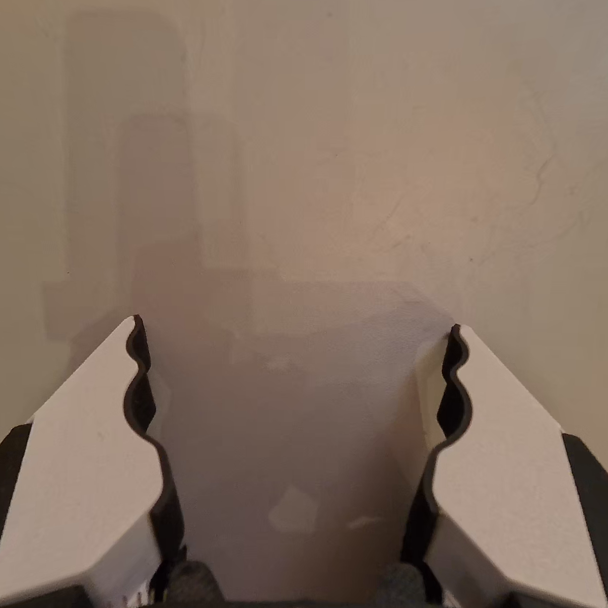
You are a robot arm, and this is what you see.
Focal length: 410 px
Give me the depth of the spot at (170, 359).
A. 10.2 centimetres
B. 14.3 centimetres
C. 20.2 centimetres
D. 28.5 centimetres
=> B.
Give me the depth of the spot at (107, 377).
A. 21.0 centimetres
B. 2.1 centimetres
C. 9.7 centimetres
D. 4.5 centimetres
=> C.
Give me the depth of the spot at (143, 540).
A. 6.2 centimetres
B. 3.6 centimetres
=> A.
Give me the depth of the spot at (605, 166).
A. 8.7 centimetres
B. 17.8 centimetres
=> B.
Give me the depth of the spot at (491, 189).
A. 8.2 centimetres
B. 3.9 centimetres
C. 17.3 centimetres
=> C.
